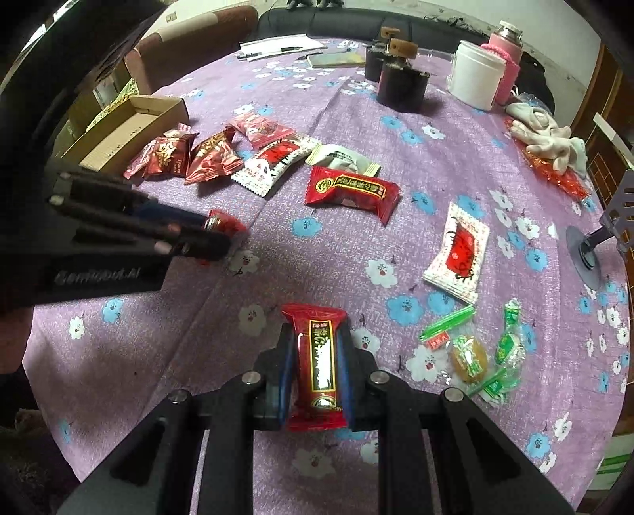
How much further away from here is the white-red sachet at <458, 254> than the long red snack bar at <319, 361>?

It's 3.3 cm farther away.

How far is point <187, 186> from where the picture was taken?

I'd say 19.1 cm.

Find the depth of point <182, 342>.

The camera is 12.9 cm from point <182, 342>.

